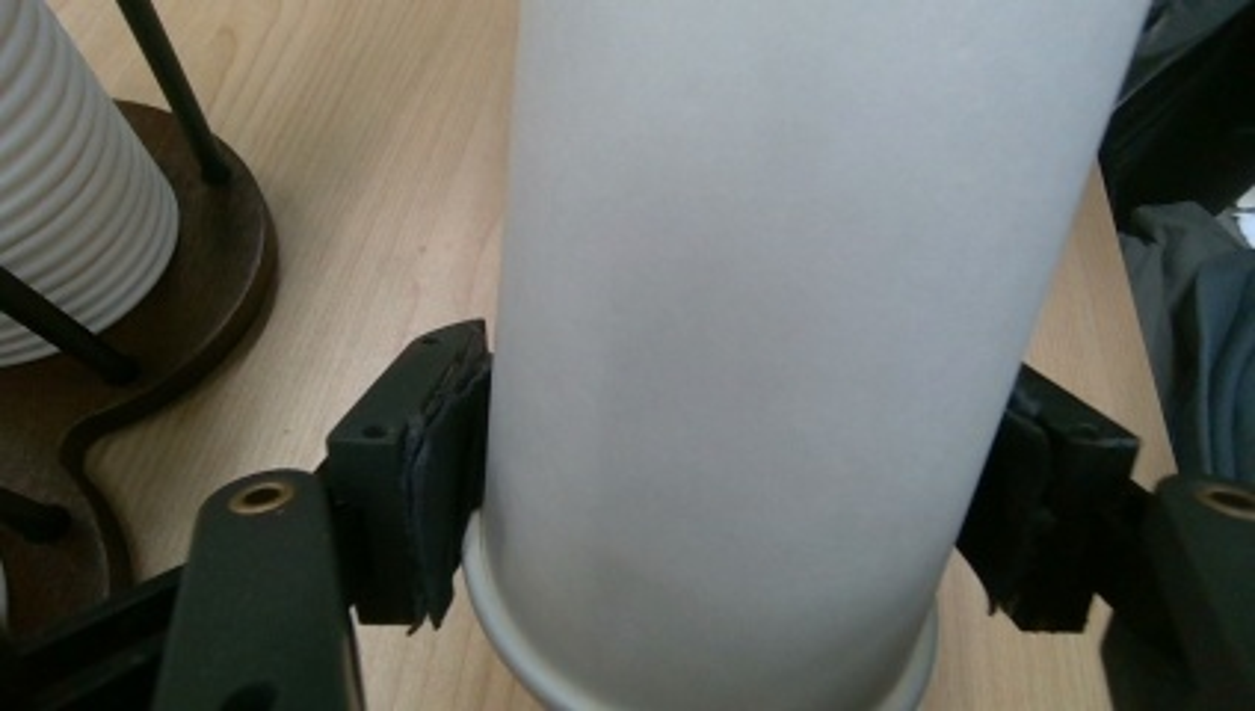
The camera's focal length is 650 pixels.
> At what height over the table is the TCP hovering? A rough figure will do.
The drop is 0.07 meters.
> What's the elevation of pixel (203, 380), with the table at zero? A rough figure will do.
Its height is 0.00 meters.
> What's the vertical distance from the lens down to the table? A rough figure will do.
It's 0.17 meters up.
